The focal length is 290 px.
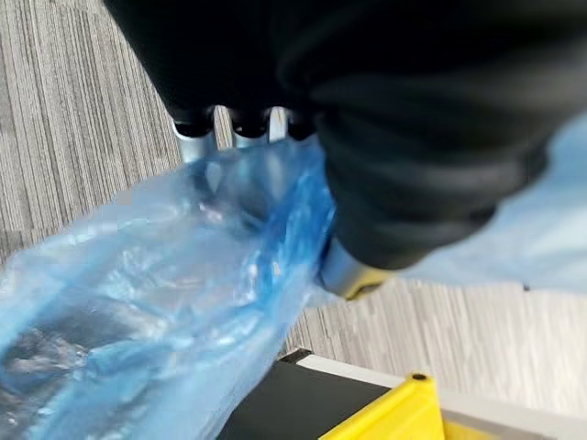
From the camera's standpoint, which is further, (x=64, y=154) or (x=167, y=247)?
(x=64, y=154)

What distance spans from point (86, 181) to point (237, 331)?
53.3 cm

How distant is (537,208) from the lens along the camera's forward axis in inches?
3.87

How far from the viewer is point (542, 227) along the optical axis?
0.348 ft

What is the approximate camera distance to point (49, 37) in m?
0.481

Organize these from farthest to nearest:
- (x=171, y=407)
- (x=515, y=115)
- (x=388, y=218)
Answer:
(x=171, y=407), (x=388, y=218), (x=515, y=115)

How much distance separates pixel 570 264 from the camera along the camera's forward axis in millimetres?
114

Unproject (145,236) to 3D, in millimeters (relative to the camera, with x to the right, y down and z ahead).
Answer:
(-56, 0, 105)

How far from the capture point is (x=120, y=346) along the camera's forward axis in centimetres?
9.3

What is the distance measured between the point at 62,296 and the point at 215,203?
0.058 metres

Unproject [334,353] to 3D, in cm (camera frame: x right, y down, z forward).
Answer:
(9.8, 33.6, 82.7)

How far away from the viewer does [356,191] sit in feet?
0.220

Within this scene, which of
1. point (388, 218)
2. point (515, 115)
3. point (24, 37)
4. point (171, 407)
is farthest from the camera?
point (24, 37)

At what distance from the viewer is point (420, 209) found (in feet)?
0.199

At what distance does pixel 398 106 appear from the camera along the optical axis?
0.049m

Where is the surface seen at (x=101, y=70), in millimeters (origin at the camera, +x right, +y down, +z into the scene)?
(-363, -304, 523)

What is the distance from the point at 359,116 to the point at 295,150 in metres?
0.063

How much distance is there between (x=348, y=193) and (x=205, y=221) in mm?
62

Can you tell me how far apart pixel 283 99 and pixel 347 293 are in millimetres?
72

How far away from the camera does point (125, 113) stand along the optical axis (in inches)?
21.18

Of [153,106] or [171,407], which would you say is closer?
[171,407]

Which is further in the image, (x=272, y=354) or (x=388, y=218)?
(x=272, y=354)

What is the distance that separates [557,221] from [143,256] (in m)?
0.148
